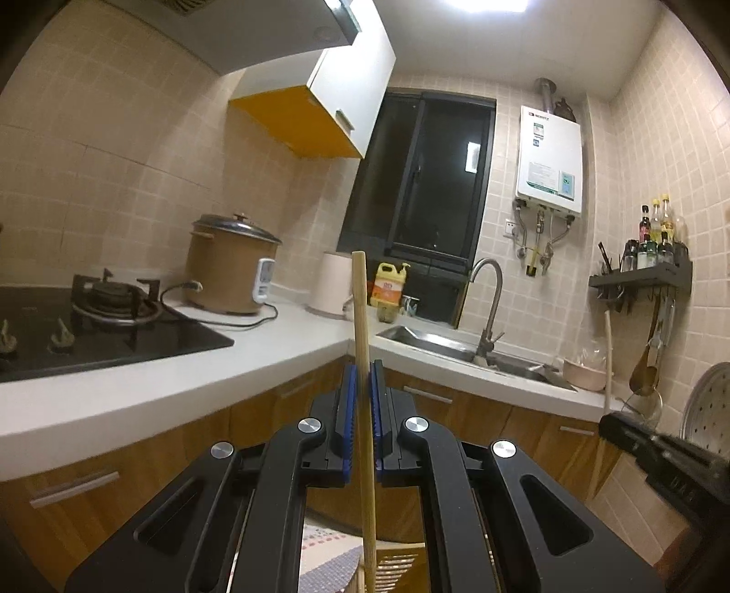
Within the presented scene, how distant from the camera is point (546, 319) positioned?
3.704ft

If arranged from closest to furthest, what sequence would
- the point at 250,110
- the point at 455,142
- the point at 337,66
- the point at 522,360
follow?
the point at 337,66 < the point at 250,110 < the point at 522,360 < the point at 455,142

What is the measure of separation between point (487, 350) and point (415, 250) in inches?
24.05

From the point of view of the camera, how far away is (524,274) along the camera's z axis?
1.17m

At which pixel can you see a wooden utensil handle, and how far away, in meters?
[361, 310], 0.133 meters

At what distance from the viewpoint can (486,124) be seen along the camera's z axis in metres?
1.23

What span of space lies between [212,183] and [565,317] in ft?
5.24

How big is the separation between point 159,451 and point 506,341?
1.33m

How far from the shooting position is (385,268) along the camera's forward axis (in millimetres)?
1406

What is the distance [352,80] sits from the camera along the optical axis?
0.81 m

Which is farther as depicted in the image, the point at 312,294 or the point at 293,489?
the point at 312,294

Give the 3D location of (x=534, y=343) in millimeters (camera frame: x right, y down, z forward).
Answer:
(802, 197, 1150)

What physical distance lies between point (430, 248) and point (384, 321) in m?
0.44

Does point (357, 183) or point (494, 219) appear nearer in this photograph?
point (494, 219)

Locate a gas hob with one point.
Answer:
(105, 319)

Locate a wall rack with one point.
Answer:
(639,276)

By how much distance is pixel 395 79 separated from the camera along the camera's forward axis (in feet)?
4.44

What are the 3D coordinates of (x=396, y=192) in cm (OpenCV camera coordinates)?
(17.2, -59.5, 143.3)

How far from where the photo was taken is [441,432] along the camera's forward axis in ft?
0.24

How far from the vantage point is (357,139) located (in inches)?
40.06
